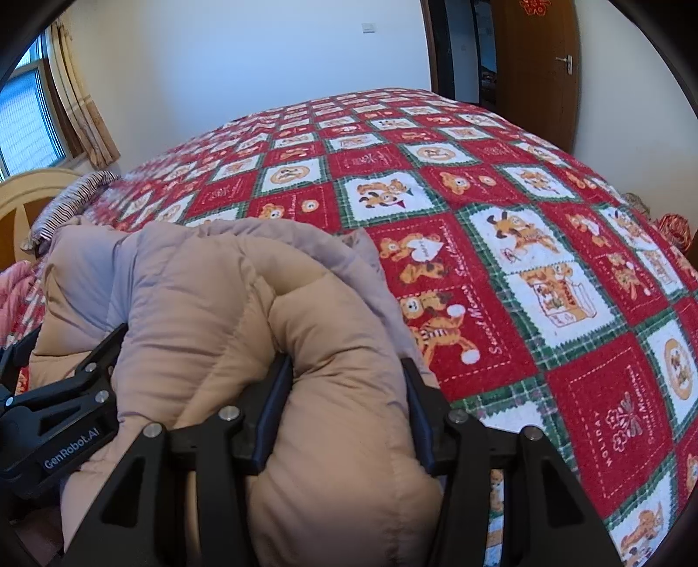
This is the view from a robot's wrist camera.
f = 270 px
Where along the depth axis is the red patchwork bedspread seen at (x=501, y=217), counting from the camera (inches)?
Answer: 8 in
Measure point (x=489, y=189) to point (x=182, y=110), straight line. (Unit: inches)
Answer: 86 in
Work out how far the red patchwork bedspread seen at (x=501, y=217) is from point (x=142, y=303). (Unit: inches)
Answer: 10 in
closer one? point (x=212, y=278) / point (x=182, y=110)
Answer: Point (x=212, y=278)
I wonder if point (x=142, y=303) is further away from the camera than point (x=489, y=189).
Answer: No
